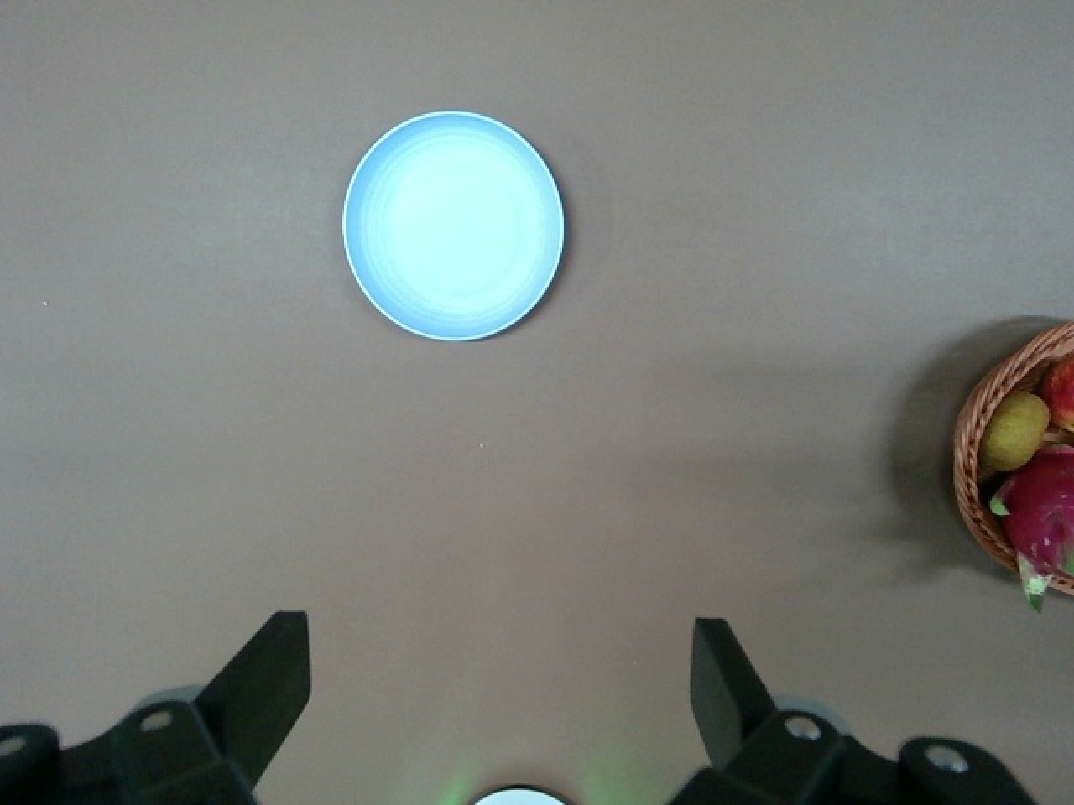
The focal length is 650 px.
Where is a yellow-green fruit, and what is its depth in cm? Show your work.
Location: (1012, 436)
Edges: (997, 468), (1033, 394)
Apparent span = √((1033 - 997)² + (468 - 394)²) = 82 px
True span ≈ 6.9 cm
Distance = focal length · true span / apparent span = 650 · 6.9 / 82 = 54.7 cm
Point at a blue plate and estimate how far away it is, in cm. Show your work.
Location: (453, 208)
Edges: (453, 111), (453, 339)
Apparent span = 339 - 111 = 228 px
True span ≈ 19.9 cm
Distance = focal length · true span / apparent span = 650 · 19.9 / 228 = 56.7 cm
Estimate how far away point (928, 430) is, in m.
0.616
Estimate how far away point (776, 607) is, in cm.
65.9
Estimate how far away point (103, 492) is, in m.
0.674
